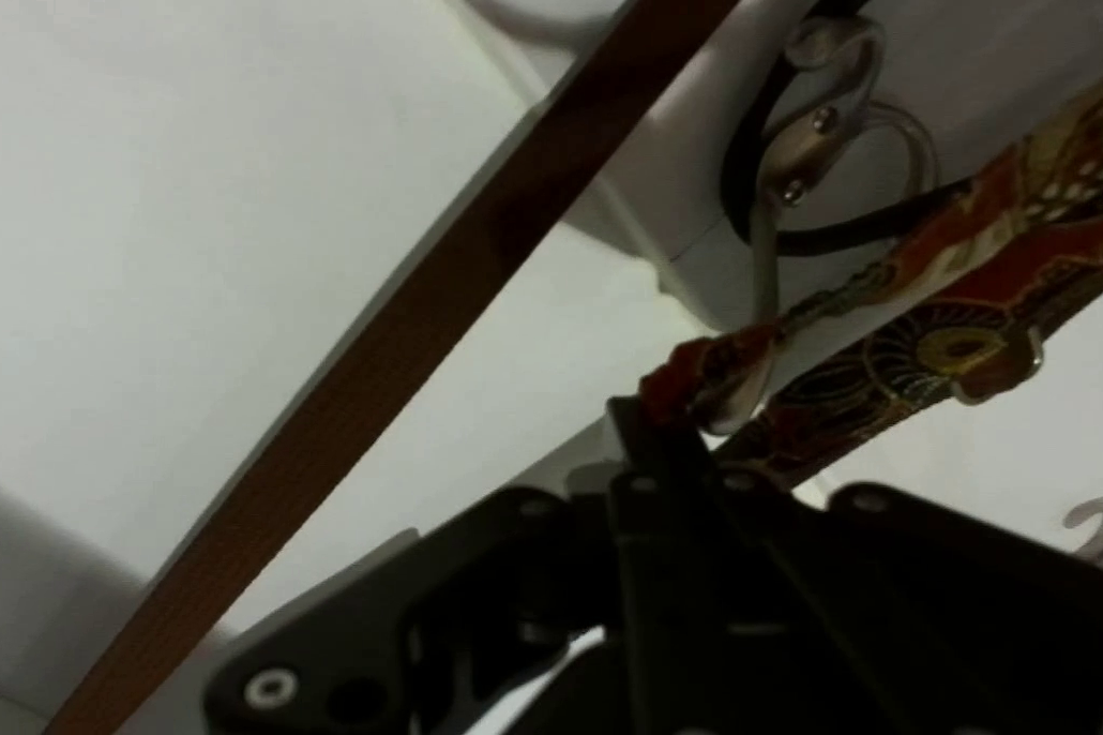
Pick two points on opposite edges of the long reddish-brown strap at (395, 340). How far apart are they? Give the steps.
Real size ≈ 2.1 cm
Endpoints: (365, 315), (433, 371)
Size in pixels = sqrt((433 - 365)^2 + (371 - 315)^2) = 88 px
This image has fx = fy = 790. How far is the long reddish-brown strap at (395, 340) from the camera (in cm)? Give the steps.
Distance = focal length * real size / size in pixels = 790 * 2.1 / 88 = 18.9 cm
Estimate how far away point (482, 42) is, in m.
0.184
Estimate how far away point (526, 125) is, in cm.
17.2
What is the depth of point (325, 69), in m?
0.180
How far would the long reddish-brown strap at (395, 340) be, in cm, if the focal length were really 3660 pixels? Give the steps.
Distance = focal length * real size / size in pixels = 3660 * 2.1 / 88 = 87.3 cm
